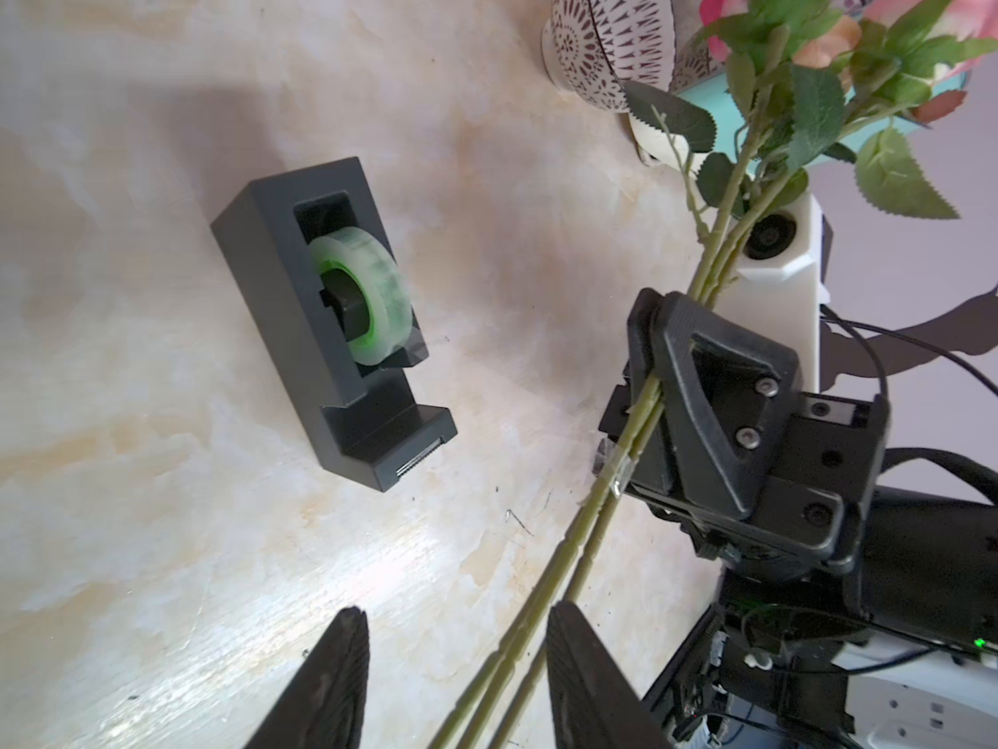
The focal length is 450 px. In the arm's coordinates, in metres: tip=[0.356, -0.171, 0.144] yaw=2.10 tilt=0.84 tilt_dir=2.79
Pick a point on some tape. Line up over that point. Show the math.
Tape: pixel (347, 251)
Going straight down, the gripper lands at: (253, 513)
Offset right in the image ≈ 0.010 m
Offset up in the image ≈ 0.094 m
Image right, in the arm's axes = (cos(yaw), sin(yaw)) = (cos(2.10), sin(2.10)) = (-0.505, 0.863)
Image up, in the arm's axes = (-sin(yaw), cos(yaw)) = (-0.863, -0.505)
Move = offset right × image right + offset up × image up = 0.010 × (-0.505, 0.863) + 0.094 × (-0.863, -0.505) = (-0.086, -0.039) m
Goal = tip + move = (0.356, -0.171) + (-0.086, -0.039) = (0.270, -0.210) m
Length of the move = √((-0.086)² + (-0.039)²) = 0.094 m
Lined up to begin with (within 0.02 m)? 0.094 ≥ 0.02, so no
